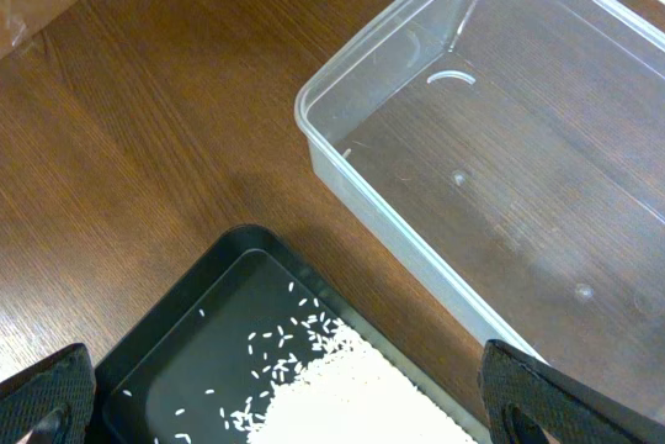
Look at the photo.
<question>How far should I advance the hand so its fingertips are level with the shallow black tray at <180, 357>?</question>
<answer>5.7 inches</answer>
<question>need to line the fingers up with the shallow black tray at <180, 357>, which way, left or right?</question>
<answer>left</answer>
